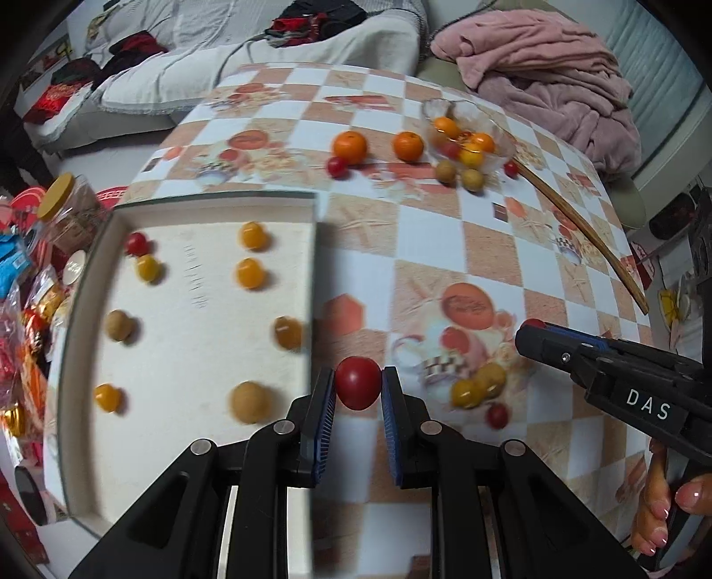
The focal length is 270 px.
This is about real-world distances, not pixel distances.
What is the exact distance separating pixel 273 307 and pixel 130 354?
12.9 centimetres

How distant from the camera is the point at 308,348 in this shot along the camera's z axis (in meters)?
0.17

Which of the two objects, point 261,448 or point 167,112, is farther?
point 167,112

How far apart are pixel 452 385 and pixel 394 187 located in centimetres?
19.4

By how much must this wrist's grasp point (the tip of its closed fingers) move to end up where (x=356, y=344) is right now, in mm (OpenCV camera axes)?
(-1, -6, 64)

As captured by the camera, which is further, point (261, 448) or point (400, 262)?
point (400, 262)

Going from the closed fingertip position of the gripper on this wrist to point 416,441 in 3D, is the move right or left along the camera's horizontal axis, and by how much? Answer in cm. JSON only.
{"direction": "right", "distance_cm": 1.7}

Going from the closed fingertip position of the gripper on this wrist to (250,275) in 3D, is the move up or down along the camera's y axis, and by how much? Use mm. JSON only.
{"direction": "up", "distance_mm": 55}

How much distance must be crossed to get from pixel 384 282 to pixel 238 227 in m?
0.13

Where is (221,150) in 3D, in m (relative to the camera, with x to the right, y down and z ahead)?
(-0.160, -0.180, 0.256)

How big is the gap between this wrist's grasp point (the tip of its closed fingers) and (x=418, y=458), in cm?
6.7

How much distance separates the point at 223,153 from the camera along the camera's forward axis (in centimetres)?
25.4

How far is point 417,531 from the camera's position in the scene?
0.479ft

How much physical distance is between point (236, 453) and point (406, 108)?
0.45m

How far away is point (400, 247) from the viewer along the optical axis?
0.23m

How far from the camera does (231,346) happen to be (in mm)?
177

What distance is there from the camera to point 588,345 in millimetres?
97

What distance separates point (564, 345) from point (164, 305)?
26.9 cm

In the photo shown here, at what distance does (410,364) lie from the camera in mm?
194

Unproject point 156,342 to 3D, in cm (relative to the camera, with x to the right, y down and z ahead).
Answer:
(-15.5, 2.9, 16.7)

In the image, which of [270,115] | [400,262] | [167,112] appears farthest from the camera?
[167,112]

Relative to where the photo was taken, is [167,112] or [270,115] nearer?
[270,115]

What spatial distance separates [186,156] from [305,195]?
0.20m

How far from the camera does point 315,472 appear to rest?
6.2 centimetres

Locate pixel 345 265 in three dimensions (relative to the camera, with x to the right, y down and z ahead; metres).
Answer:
(-0.011, -0.031, 0.218)

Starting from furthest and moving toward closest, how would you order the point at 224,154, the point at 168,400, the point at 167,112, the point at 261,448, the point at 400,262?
the point at 167,112 → the point at 224,154 → the point at 400,262 → the point at 168,400 → the point at 261,448

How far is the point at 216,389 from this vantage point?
164mm
